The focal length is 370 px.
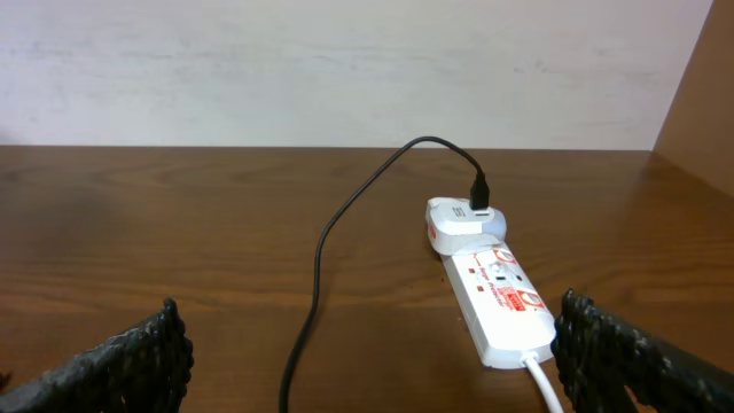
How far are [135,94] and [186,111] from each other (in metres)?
0.07

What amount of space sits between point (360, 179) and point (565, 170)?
0.33 meters

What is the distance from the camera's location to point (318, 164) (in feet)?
1.87

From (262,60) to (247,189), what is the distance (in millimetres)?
200

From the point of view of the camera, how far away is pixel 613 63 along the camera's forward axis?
582 millimetres

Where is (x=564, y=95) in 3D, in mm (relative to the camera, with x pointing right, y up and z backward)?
(330, 178, -605)

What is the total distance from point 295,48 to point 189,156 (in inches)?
9.14

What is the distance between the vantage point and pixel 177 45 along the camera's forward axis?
1.735 ft

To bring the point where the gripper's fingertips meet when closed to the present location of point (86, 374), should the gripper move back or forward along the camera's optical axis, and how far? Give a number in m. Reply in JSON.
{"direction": "back", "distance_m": 0.030}

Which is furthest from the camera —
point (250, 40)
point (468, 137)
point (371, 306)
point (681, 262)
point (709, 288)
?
point (468, 137)

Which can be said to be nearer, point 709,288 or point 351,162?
point 709,288

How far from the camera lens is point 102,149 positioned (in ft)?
1.93

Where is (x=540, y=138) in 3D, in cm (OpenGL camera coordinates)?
(30.7, 11.5, -64.2)

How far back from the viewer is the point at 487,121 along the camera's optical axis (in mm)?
620

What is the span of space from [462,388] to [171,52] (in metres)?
0.56

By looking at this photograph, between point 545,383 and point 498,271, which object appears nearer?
point 545,383

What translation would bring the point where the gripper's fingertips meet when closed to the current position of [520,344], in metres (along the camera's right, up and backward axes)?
(0.115, -0.067, -0.176)

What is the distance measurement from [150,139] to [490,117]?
0.56m

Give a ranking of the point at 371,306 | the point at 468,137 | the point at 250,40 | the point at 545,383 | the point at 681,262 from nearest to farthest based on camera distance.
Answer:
the point at 545,383 → the point at 371,306 → the point at 681,262 → the point at 250,40 → the point at 468,137

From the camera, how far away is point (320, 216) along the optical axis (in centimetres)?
44.7

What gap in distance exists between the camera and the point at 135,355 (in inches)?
2.96

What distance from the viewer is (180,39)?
52.5 cm

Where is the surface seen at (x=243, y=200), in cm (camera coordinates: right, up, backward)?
(-15.2, 0.6, -47.2)

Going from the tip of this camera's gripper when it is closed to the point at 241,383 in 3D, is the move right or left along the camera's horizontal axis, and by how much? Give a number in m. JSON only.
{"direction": "left", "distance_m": 0.086}

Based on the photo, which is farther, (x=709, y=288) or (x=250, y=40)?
(x=250, y=40)

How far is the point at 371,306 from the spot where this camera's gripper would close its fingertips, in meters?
0.24

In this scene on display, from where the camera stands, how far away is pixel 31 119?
568 millimetres
